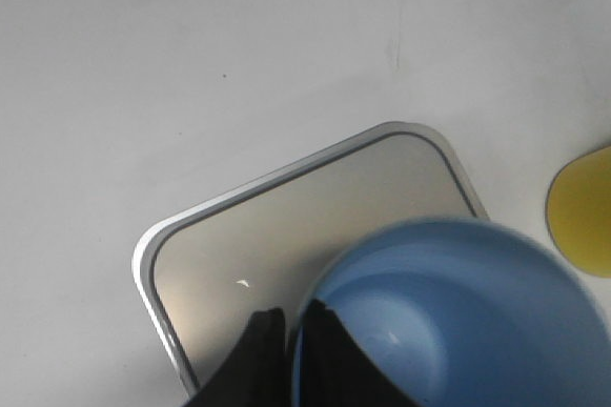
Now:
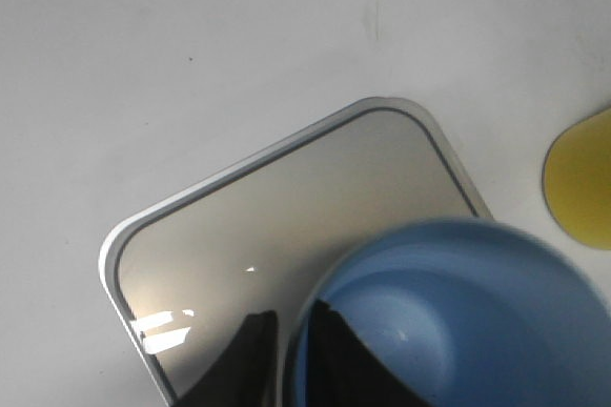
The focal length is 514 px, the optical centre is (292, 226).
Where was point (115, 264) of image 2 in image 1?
[151, 262]
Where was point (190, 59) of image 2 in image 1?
[225, 76]
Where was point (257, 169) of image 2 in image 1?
[285, 182]
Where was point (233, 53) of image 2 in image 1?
[265, 73]
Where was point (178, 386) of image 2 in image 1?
[203, 379]
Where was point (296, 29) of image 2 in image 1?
[324, 55]
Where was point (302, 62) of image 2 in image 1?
[328, 85]
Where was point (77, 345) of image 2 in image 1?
[104, 337]
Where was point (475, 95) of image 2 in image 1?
[487, 125]
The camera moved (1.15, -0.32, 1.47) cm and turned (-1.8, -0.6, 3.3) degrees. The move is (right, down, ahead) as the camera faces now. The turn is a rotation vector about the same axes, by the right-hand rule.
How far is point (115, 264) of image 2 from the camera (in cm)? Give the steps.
In image 1: (151, 262)
Lens distortion: small
Corrected for the turn = (151, 262) rotated by (1.8, 0.6, -3.3) degrees = (159, 254)
Disparity in x = 159 − 115 = 44 px
Pixels from centre = 159 − 292 = -133 px
Depth = (focal length × move right − pixels from centre × move ahead) / disparity = (514 × 1.15 − (-133) × 1.47) / 44 = (591.1 − (-195.51)) / 44 = 786.61 / 44 = 17.9 cm
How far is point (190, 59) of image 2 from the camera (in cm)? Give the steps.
In image 1: (225, 76)
Lens distortion: small
Corrected for the turn = (225, 76) rotated by (1.8, 0.6, -3.3) degrees = (221, 63)
Disparity in x = 221 − 190 = 31 px
Pixels from centre = 221 − 292 = -71 px
Depth = (focal length × move right − pixels from centre × move ahead) / disparity = (514 × 1.15 − (-71) × 1.47) / 31 = (591.1 − (-104.37)) / 31 = 695.47 / 31 = 22.4 cm
